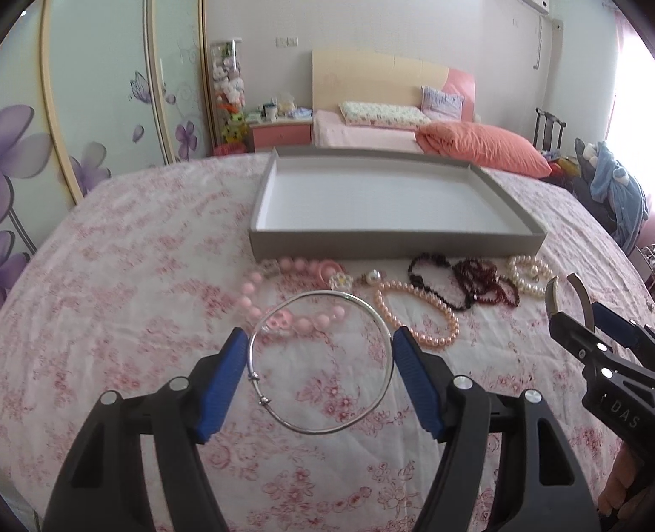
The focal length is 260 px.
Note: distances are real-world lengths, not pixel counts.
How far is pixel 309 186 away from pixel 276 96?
79.84 inches

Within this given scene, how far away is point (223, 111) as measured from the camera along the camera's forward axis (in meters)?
1.73

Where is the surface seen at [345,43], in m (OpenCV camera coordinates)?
(0.161, -1.802, 1.539)

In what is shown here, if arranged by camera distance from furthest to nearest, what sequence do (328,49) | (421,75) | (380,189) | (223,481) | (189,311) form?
(421,75)
(328,49)
(380,189)
(189,311)
(223,481)

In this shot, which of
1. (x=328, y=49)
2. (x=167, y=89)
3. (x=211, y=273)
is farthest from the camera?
(x=328, y=49)

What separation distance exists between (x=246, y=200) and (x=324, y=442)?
0.28 metres

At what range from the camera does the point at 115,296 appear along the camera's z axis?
189 mm

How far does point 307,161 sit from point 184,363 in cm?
31.2

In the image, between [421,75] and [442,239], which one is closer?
[442,239]

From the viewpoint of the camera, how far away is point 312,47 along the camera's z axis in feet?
5.10

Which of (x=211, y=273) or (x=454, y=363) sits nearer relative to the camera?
(x=454, y=363)

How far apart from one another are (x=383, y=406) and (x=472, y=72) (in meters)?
2.77

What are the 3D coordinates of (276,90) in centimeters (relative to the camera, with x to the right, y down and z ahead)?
(-41.2, -145.8, 178.7)

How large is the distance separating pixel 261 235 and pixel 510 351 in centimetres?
22.6

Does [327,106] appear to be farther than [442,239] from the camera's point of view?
Yes

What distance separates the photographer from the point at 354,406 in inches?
5.59

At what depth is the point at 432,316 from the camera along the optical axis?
19.2 cm

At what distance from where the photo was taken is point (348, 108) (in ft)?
5.45

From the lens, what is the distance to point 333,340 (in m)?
0.18

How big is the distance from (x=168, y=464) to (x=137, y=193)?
1.459 ft

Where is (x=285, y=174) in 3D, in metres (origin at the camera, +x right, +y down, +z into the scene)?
(-0.059, -0.130, 0.353)

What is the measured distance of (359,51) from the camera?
1.56 m

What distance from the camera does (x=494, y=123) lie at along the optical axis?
201.1 cm
